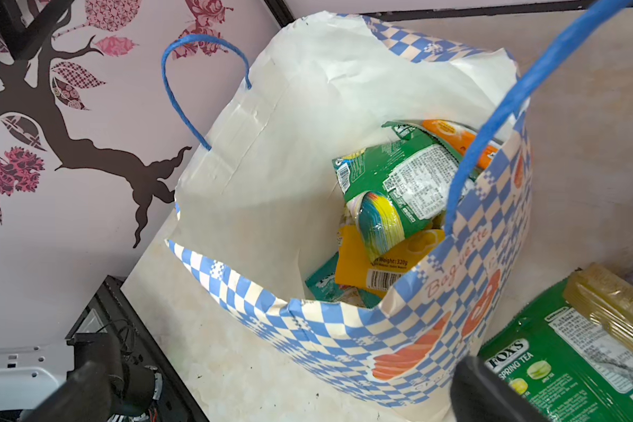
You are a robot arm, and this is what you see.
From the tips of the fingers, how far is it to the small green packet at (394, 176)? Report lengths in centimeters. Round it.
31
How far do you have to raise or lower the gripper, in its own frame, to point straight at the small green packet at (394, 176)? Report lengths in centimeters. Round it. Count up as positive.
-8
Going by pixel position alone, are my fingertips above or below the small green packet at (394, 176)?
below
